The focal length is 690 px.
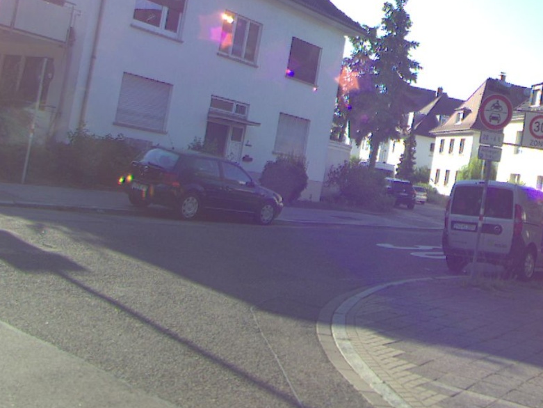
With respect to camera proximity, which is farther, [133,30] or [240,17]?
[240,17]

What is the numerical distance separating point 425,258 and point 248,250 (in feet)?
17.3

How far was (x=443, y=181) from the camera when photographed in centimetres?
6410

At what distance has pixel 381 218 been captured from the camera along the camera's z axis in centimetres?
2558

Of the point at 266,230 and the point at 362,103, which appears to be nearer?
the point at 266,230

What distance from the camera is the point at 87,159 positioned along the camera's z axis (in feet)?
58.6

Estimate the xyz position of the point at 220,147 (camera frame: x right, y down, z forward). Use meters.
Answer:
(-1.64, -1.86, 23.86)

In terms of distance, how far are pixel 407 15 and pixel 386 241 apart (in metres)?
19.4

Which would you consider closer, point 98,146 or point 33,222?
point 33,222

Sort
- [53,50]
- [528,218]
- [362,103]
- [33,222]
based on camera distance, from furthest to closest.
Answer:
1. [362,103]
2. [53,50]
3. [528,218]
4. [33,222]

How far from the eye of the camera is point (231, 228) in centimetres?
1541

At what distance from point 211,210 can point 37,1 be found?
7.53 metres

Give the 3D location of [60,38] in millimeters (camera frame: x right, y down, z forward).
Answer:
(-5514, -4281, 19551)

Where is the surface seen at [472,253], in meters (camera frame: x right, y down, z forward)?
(3.88, 0.93, 12.97)

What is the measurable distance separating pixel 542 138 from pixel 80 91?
525 inches

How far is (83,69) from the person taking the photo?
19.7m

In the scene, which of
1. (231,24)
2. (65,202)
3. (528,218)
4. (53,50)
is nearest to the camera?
(528,218)

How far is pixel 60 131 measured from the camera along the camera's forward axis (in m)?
20.0

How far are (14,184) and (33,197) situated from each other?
1.57 meters

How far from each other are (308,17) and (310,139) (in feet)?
14.7

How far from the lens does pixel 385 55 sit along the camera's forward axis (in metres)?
33.0

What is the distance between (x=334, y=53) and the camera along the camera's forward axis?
27.1 m

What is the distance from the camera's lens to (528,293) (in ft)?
36.1
